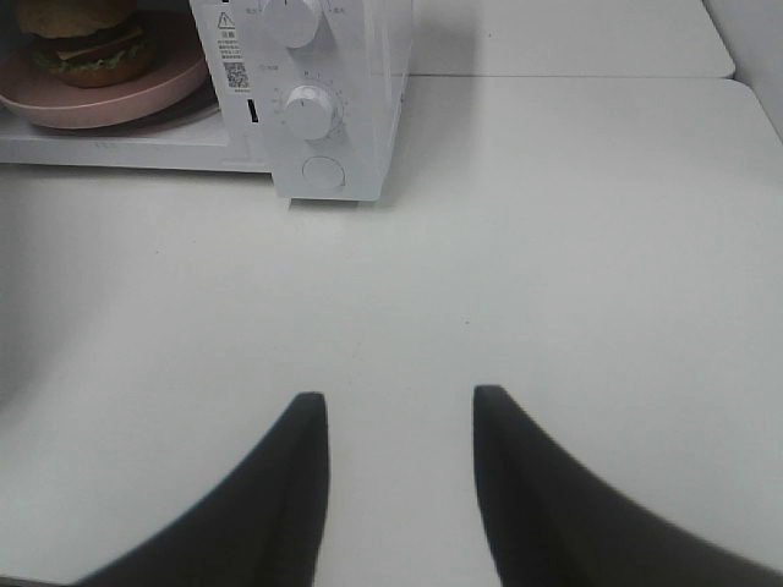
### Seen from the camera, does reaching the round button at (324, 174) from its right put the hand between the burger at (93, 43) and the round button at (324, 174)?
(A) no
(B) yes
A

### Moving rightward in the image from the burger at (93, 43), is the gripper heading away from or toward the round button at (324, 174)?
(A) away from
(B) toward
B

### Which way, left or right, should the robot turn its wrist to bring the pink plate at (33, 94) to the middle of the picture?
(A) right
(B) left
B

